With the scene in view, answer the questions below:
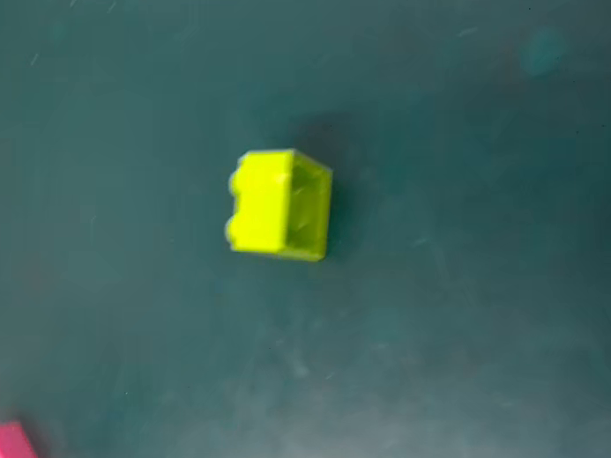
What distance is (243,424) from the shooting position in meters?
0.232

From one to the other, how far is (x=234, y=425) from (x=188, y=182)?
0.330 feet

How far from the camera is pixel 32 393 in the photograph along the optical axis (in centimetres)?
28.8

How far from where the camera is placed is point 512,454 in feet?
0.620

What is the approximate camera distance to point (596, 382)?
183 millimetres

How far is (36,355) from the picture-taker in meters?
0.290

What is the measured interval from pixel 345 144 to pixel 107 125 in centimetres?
12.9

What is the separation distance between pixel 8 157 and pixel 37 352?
0.346 feet

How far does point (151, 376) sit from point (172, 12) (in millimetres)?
157

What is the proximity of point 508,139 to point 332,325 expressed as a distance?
8.4 cm

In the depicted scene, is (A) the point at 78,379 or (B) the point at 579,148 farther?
(A) the point at 78,379

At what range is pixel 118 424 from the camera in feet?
0.854

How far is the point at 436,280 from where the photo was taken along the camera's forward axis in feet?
0.683

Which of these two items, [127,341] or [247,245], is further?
[127,341]

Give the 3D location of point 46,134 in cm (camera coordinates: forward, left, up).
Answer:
(31.0, 13.9, 4.6)

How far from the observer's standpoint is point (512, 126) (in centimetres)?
20.6

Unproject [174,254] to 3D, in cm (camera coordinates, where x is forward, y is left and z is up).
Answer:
(26.0, 5.9, -1.1)

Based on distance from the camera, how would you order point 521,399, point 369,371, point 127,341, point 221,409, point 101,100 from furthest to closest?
point 101,100 > point 127,341 > point 221,409 > point 369,371 > point 521,399

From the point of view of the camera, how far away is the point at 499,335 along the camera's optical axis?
7.76 inches

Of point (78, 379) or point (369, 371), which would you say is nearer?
point (369, 371)

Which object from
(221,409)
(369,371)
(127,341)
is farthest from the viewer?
(127,341)

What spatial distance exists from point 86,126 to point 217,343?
0.428 ft

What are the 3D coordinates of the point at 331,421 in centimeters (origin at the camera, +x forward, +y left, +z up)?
(21.7, -0.9, -6.7)
